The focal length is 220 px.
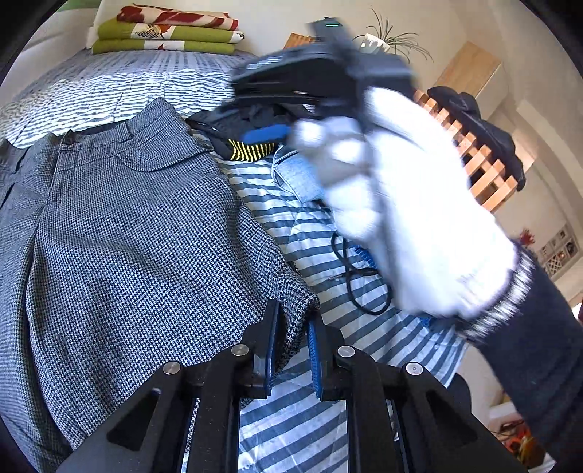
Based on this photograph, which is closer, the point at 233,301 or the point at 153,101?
the point at 233,301

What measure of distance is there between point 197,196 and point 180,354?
127mm

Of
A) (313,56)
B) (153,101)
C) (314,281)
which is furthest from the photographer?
(153,101)

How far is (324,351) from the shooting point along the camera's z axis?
3.02 inches

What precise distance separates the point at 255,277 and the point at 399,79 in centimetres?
16.7

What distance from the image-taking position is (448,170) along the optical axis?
0.105 m

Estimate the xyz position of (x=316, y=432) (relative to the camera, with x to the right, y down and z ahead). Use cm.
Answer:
(1.8, 14.2, 12.6)

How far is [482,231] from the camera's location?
0.319 ft

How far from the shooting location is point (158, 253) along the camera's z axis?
0.139m

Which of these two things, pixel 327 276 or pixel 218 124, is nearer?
pixel 327 276

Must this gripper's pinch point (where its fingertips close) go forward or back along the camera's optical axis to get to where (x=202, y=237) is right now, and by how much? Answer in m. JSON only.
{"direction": "forward", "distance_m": 0.024}

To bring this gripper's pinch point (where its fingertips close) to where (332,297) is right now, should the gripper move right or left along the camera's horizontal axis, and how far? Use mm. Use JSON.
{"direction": "right", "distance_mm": 38}

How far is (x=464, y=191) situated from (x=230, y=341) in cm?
16.8

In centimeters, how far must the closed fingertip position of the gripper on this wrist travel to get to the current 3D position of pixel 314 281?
8.5

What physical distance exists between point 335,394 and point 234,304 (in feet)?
0.302

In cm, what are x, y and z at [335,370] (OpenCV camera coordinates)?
(1.5, 4.3, 6.8)

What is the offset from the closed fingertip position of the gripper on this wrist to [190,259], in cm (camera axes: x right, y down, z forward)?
(-7.1, -2.6, 1.2)

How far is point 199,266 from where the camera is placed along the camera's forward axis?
0.142 metres

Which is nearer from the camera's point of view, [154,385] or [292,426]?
[154,385]

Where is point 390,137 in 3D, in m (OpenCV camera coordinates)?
(0.061, -0.069, 0.120)

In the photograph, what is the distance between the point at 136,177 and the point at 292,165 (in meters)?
0.171

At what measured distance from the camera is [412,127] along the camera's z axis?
0.111 metres

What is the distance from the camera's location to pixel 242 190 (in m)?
0.246

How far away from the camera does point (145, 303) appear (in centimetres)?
11.4

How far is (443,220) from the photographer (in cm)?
11.0

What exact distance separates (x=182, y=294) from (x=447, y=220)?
0.553ft

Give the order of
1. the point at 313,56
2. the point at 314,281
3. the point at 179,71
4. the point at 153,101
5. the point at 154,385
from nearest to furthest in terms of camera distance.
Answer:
the point at 154,385, the point at 313,56, the point at 314,281, the point at 153,101, the point at 179,71
